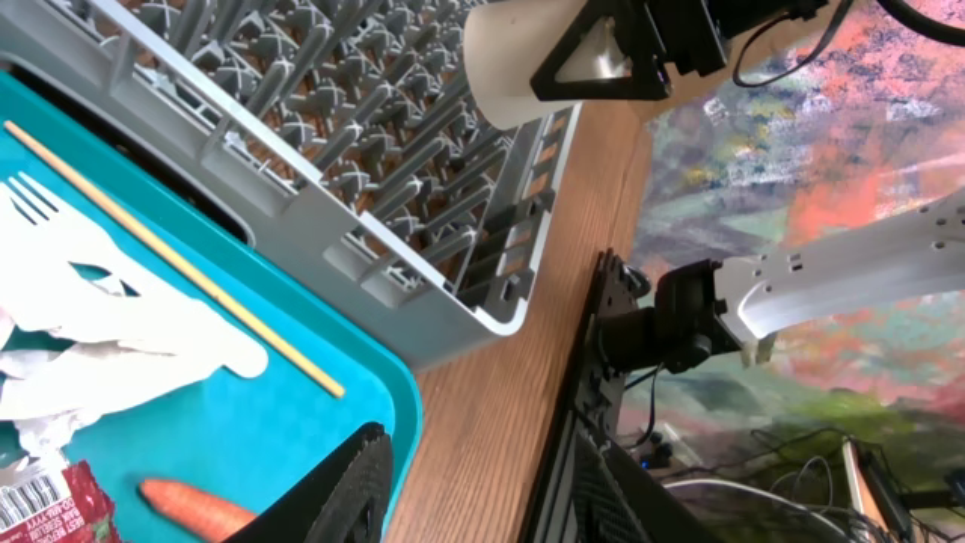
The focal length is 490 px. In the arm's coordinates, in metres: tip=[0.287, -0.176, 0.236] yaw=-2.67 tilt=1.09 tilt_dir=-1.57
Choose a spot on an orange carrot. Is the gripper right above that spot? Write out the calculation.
Orange carrot: pixel (205, 515)
Going straight down, the gripper lands at: (182, 482)
Offset right in the image ≈ 0.014 m
Offset up in the image ≈ -0.015 m
Image right, in the arm's axes = (cos(yaw), sin(yaw)) = (cos(-2.67), sin(-2.67)) = (-0.891, -0.454)
Image up, in the arm's axes = (-sin(yaw), cos(yaw)) = (0.454, -0.891)
Move = offset right × image right + offset up × image up = 0.014 × (-0.891, -0.454) + (-0.015) × (0.454, -0.891) = (-0.019, 0.007) m
New position = tip + move = (0.287, -0.176) + (-0.019, 0.007) = (0.268, -0.169) m
Distance to move = √((-0.019)² + 0.007²) = 0.02025 m
Lined up (within 0.02 m)? 0.02025 ≥ 0.02, so no
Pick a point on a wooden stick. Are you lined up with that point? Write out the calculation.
Wooden stick: pixel (118, 213)
Going straight down, the gripper lands at: (182, 482)
Offset right in the image ≈ -0.067 m
Offset up in the image ≈ 0.139 m
Image right, in the arm's axes = (cos(yaw), sin(yaw)) = (cos(-2.67), sin(-2.67)) = (-0.891, -0.454)
Image up, in the arm's axes = (-sin(yaw), cos(yaw)) = (0.454, -0.891)
Move = offset right × image right + offset up × image up = -0.067 × (-0.891, -0.454) + 0.139 × (0.454, -0.891) = (0.123, -0.093) m
New position = tip + move = (0.287, -0.176) + (0.123, -0.093) = (0.410, -0.269) m
Distance to move = √(0.123² + (-0.093)²) = 0.154 m
Lined up (within 0.02 m)? 0.154 ≥ 0.02, so no
